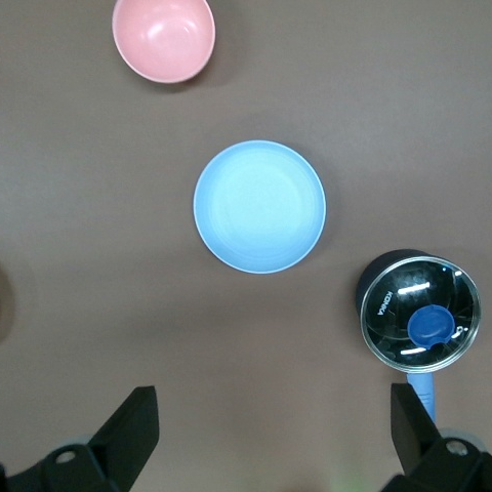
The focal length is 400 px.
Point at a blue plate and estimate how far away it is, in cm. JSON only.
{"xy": [258, 197], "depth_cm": 61.6}
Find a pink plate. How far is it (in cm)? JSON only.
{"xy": [165, 38], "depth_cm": 57.2}
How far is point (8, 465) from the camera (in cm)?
67.6
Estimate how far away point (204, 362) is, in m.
0.652
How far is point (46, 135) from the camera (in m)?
0.597
